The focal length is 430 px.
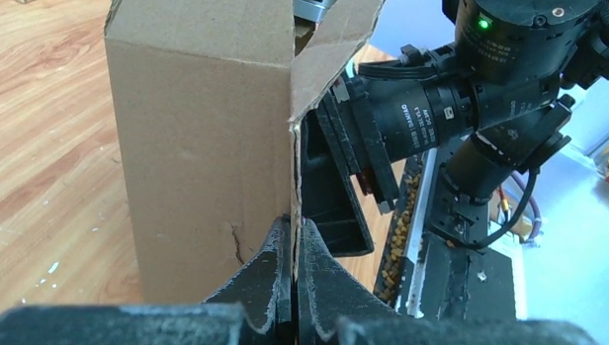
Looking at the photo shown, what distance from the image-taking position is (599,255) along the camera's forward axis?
0.53 metres

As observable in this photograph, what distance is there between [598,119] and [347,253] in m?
0.65

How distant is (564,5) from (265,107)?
0.423 ft

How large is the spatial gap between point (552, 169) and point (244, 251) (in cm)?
62.0

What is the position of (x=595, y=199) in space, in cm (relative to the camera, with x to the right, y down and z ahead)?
(43.3, 4.0, 63.5)

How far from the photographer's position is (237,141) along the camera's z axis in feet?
0.49

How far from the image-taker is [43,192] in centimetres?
30.6

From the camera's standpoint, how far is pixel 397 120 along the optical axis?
0.24 m

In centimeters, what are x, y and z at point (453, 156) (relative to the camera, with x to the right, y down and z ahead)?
(17.2, -1.8, 49.8)

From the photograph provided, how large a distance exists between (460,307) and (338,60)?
32.1 cm

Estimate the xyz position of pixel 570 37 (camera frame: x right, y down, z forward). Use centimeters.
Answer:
(11.5, -5.9, 18.6)

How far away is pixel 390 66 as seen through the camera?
25.3 cm

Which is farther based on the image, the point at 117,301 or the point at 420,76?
the point at 117,301

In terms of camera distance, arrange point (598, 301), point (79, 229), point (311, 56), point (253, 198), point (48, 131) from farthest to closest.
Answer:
point (598, 301) > point (48, 131) > point (79, 229) > point (253, 198) > point (311, 56)

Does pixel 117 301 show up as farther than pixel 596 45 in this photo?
Yes

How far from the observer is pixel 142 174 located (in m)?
0.17

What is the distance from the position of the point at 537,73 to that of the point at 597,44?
54mm

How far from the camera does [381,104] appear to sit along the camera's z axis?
0.24 metres

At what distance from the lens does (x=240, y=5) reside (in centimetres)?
13.9

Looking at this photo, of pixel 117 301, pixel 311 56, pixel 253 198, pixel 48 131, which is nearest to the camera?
pixel 311 56

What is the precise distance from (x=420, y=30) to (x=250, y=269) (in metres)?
0.72

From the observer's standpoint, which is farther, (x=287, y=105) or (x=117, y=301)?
(x=117, y=301)

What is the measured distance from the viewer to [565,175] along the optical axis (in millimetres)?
656
